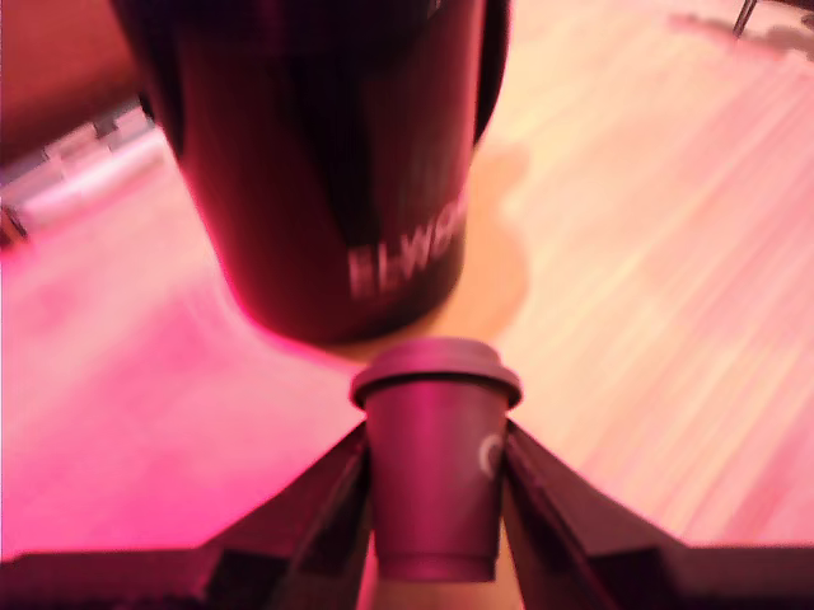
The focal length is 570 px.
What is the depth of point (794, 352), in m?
0.168
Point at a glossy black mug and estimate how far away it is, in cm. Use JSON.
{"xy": [324, 165], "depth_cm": 12.2}
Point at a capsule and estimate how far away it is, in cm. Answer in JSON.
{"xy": [436, 470], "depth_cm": 9.8}
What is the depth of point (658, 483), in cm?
14.6
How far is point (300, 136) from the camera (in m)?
0.115
